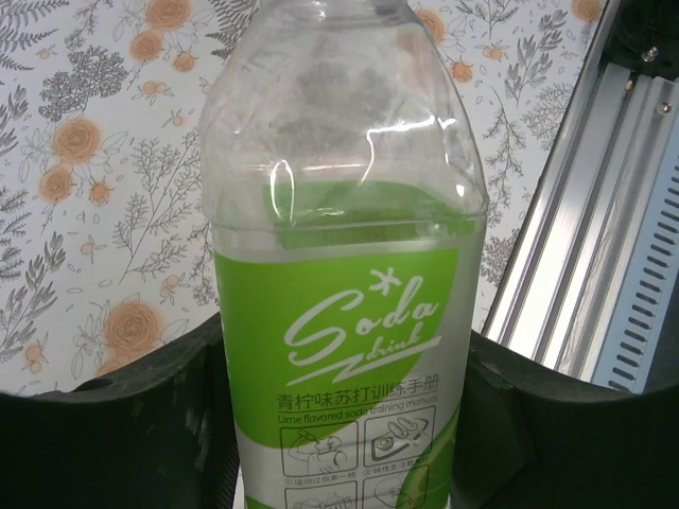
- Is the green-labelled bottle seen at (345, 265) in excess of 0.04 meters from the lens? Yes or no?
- Yes.
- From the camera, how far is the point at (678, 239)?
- 0.349 meters.
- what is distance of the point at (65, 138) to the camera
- 0.357 meters.
